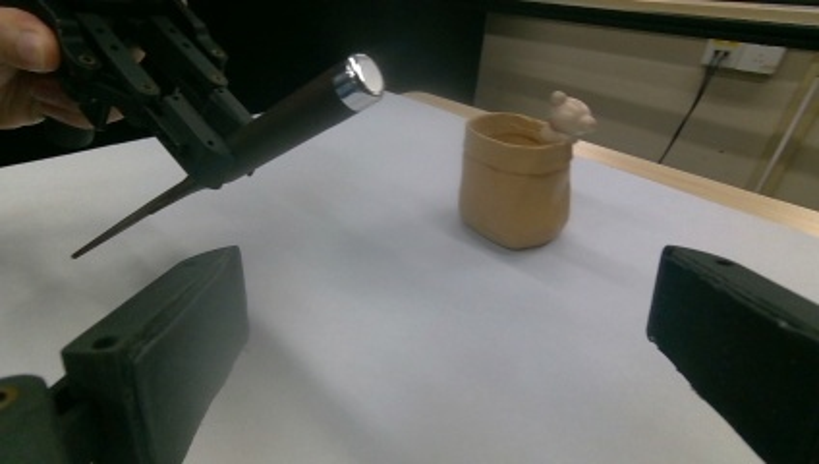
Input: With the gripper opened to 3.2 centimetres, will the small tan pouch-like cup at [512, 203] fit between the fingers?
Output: no
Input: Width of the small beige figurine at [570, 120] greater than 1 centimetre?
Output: yes
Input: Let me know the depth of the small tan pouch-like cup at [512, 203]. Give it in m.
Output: Approximately 0.287 metres.
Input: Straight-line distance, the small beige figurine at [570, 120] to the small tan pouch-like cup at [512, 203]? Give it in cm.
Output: Best guess: 6.5 centimetres.
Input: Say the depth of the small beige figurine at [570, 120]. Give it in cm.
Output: I'd estimate 27.1 centimetres.
